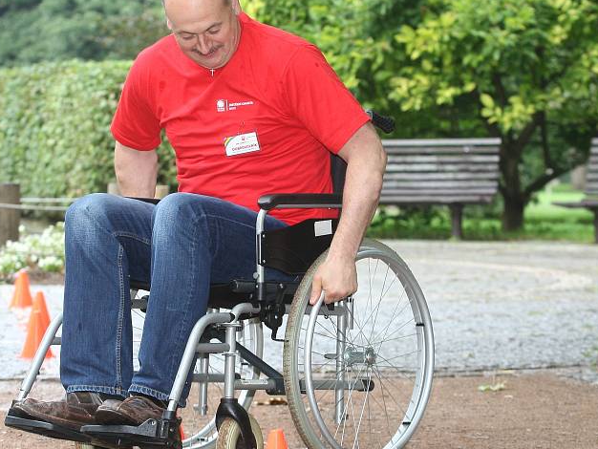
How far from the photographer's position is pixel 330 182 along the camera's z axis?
4388 mm

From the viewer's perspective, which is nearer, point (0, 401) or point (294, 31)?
point (0, 401)

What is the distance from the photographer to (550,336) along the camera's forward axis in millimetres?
7607

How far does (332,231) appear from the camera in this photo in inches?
166

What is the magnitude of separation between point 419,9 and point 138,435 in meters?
12.1

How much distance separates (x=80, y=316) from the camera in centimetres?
382

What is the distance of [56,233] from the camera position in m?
12.0

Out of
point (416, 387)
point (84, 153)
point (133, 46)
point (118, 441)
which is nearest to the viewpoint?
point (118, 441)

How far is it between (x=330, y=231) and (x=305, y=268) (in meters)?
0.13

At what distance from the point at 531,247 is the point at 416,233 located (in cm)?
234

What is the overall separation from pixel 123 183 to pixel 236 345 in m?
0.89

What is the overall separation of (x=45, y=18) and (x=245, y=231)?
2981 centimetres

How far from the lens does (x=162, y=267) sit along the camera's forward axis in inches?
149

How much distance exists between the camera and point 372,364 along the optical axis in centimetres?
428

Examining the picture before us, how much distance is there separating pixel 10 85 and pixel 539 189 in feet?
22.9

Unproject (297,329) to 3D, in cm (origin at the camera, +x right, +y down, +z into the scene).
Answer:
(0, 29, 393)

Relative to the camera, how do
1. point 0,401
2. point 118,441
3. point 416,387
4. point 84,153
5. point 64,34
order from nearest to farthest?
point 118,441
point 416,387
point 0,401
point 84,153
point 64,34

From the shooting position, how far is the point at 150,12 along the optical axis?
25.5 meters

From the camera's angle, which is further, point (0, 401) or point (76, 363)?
point (0, 401)

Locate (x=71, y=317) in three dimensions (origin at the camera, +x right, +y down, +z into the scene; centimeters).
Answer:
(-61, 25, 384)

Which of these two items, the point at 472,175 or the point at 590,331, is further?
the point at 472,175

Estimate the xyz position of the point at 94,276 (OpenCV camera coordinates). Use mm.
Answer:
(-552, 140, 3838)

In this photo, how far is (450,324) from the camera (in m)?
8.16
